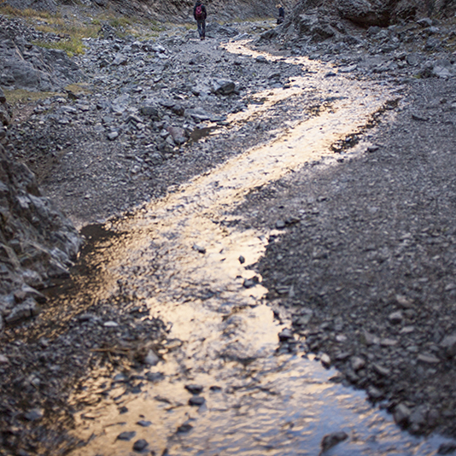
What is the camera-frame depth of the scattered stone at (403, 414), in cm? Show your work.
Edges: (402, 403), (402, 425)
Actual span across the view: about 21.9 cm
Span in the image = 425 - 403 = 22 px
Focal length: about 520 px
Distance = focal length * actual span / span in the image = 520 * 21.9 / 22 = 517.6 cm
